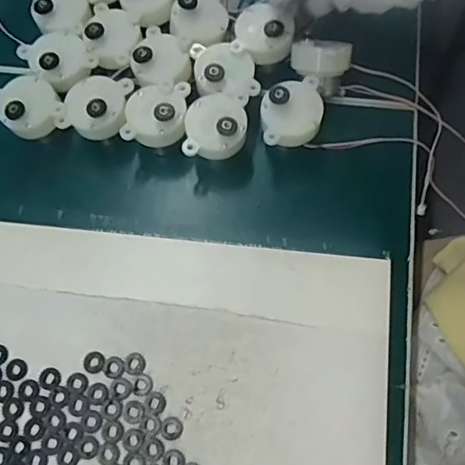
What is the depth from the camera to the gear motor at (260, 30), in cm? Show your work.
Edge pixels: (264, 2), (264, 66)
True size parallel to the image plane ~ 3.5 cm
Size in pixels = 66 - 2 = 64 px
Focal length ~ 530 px
Distance from the camera = focal length * true size / size in pixels = 530 * 3.5 / 64 = 29.0 cm
